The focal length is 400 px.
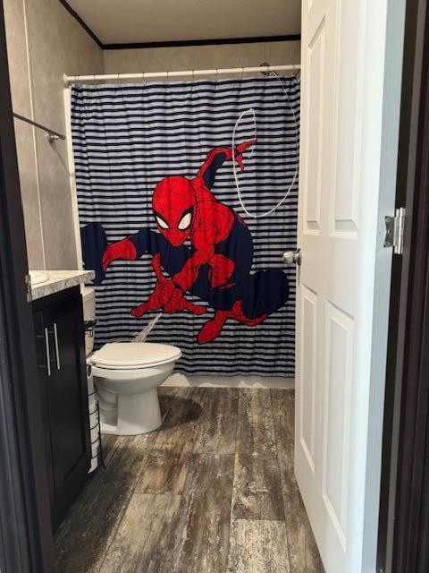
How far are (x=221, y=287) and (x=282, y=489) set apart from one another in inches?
48.9

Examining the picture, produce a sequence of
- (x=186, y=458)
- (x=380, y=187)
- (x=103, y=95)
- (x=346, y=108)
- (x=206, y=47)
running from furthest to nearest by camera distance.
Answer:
(x=206, y=47), (x=103, y=95), (x=186, y=458), (x=346, y=108), (x=380, y=187)

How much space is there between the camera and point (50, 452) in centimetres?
131

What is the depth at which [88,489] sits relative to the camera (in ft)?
5.53

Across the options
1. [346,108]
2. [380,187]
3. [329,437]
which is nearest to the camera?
[380,187]

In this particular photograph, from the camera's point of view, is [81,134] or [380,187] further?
[81,134]

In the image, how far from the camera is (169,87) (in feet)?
7.79

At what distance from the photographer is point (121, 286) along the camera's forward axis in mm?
2613

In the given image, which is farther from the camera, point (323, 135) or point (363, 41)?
point (323, 135)

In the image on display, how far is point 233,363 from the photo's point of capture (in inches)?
104

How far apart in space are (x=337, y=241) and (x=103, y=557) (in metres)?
1.25

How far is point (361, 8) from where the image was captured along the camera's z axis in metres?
0.86

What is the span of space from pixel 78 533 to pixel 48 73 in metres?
2.21

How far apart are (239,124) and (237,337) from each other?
1.30 m

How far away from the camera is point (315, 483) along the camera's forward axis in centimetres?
132

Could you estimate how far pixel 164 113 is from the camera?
7.91ft

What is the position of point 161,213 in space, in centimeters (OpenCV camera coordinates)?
(-33, -45, 252)

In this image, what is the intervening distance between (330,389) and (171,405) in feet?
4.94

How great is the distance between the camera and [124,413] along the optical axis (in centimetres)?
213

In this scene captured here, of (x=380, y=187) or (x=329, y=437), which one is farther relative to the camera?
(x=329, y=437)

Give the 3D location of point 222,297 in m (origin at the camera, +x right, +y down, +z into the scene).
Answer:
(0.05, 0.07, 2.57)

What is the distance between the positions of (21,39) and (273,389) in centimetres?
237

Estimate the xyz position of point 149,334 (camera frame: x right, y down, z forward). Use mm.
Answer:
(-425, 313, 2648)
